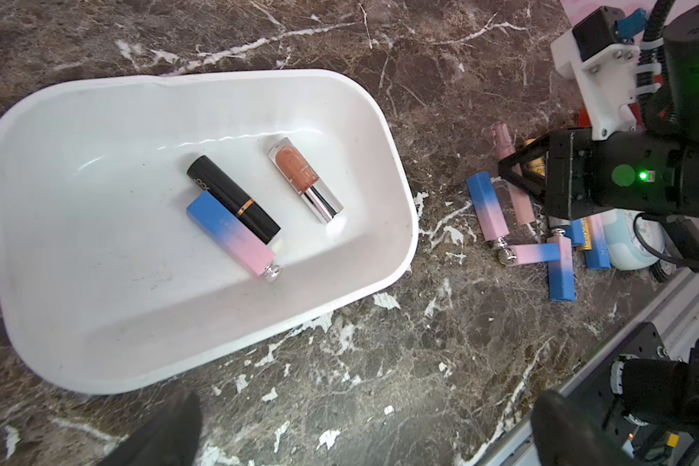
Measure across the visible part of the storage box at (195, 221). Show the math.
True size: about 16.6 cm
Edges: (148, 76), (238, 350)
Apparent size = sqrt((238 - 148)^2 + (350 - 76)^2) = 288 px
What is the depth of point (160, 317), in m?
0.24
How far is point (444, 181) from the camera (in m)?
0.39
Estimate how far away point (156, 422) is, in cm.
7.8
